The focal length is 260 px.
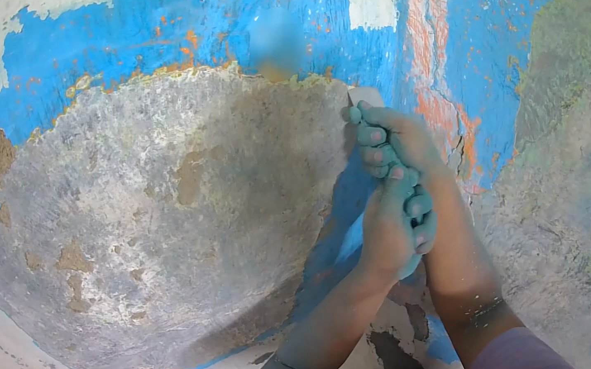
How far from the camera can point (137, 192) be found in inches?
7.00

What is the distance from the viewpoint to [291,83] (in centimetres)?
22.5

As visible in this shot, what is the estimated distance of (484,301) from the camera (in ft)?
0.744

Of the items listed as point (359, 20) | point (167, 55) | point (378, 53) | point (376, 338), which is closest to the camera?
point (167, 55)

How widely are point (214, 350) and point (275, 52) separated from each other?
43.3 cm

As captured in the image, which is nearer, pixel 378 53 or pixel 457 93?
pixel 457 93

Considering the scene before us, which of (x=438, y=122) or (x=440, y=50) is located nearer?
(x=440, y=50)

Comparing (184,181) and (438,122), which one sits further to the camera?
(438,122)

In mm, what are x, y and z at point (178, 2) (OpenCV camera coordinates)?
(-83, -126, 130)

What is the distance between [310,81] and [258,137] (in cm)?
7.6

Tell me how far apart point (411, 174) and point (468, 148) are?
0.349ft

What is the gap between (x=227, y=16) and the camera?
0.516 feet

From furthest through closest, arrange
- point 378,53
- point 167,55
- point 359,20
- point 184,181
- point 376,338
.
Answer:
point 376,338 → point 378,53 → point 359,20 → point 184,181 → point 167,55

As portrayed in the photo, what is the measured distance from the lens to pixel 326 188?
0.329 metres

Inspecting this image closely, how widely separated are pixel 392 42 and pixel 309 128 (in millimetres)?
168

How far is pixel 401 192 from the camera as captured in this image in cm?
22.1

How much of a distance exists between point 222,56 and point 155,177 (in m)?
0.109

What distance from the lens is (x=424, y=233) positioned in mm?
219

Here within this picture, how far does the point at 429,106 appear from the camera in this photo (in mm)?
287

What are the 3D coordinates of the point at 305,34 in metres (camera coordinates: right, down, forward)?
(0.008, -0.138, 0.206)

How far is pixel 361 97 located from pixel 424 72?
3.72 inches

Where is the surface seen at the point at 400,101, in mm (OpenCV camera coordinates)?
(146, -115, 321)

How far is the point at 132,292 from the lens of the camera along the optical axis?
20.8cm
